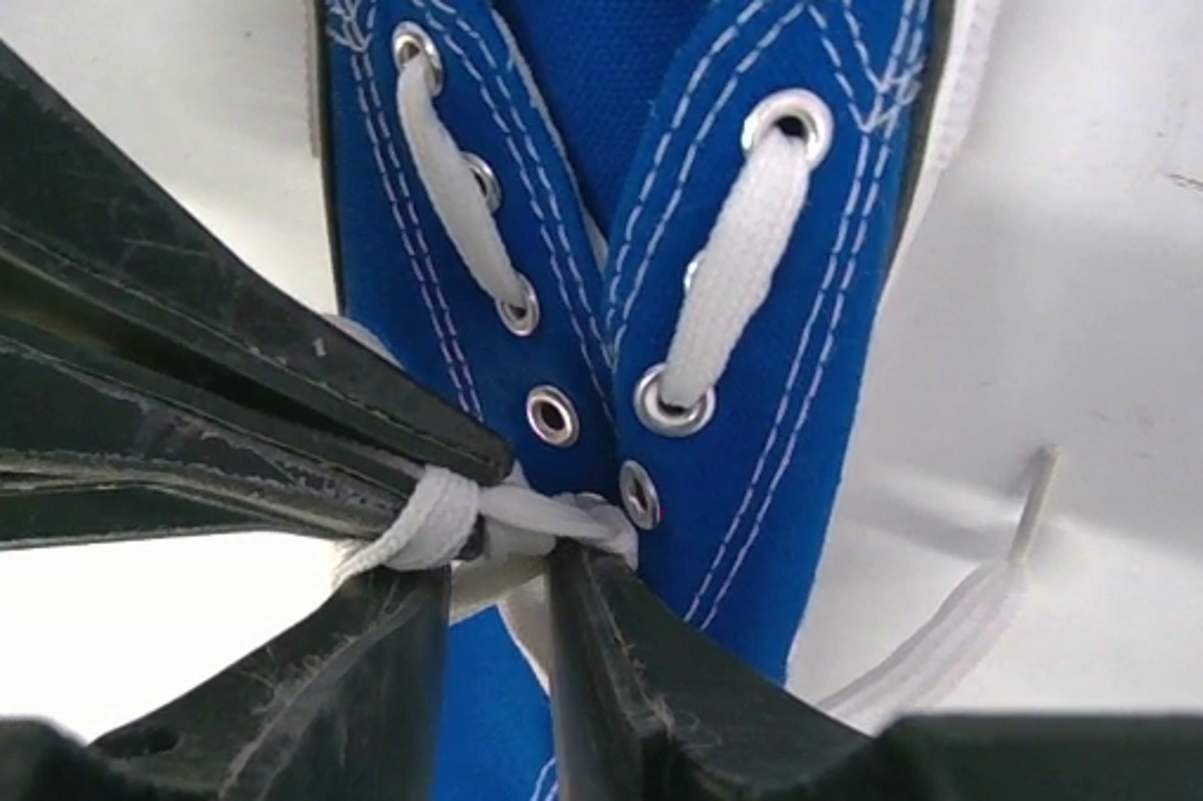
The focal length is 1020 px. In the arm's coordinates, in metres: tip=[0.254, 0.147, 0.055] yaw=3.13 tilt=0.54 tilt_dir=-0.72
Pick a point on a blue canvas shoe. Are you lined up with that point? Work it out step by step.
Blue canvas shoe: pixel (644, 124)
Going straight down, the gripper lands at: (497, 546)
Offset right in the image ≈ 0.015 m
Offset up in the image ≈ 0.062 m
Image right, in the arm's axes = (cos(yaw), sin(yaw)) = (cos(3.13), sin(3.13)) = (-1.000, 0.012)
Image up, in the arm's axes = (-sin(yaw), cos(yaw)) = (-0.012, -1.000)
Move = offset right * image right + offset up * image up = 0.015 * (-1.000, 0.012) + 0.062 * (-0.012, -1.000) = (-0.016, -0.062) m
Goal = tip + move = (0.254, 0.147) + (-0.016, -0.062) = (0.238, 0.085) m
Distance to move = sqrt((-0.016)^2 + (-0.062)^2) = 0.064 m
Lined up (within 0.02 m)? 0.064 >= 0.02, so no
